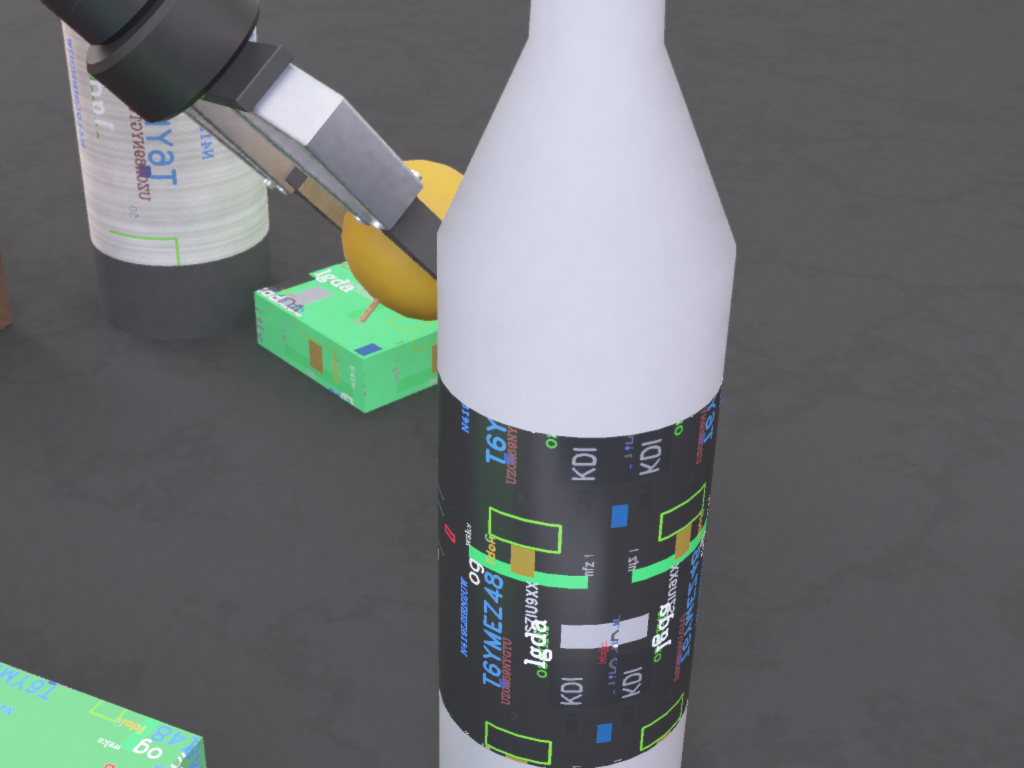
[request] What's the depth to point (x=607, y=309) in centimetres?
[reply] approx. 33.3 centimetres
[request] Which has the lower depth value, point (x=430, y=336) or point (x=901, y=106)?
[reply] point (x=430, y=336)
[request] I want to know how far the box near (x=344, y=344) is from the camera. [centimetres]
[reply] approx. 64.4 centimetres
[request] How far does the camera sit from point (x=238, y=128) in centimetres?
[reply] approx. 53.6 centimetres
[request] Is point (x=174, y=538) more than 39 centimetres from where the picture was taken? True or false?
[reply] true
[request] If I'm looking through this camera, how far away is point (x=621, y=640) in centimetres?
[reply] approx. 38.4 centimetres
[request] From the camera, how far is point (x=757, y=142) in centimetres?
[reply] approx. 96.8 centimetres
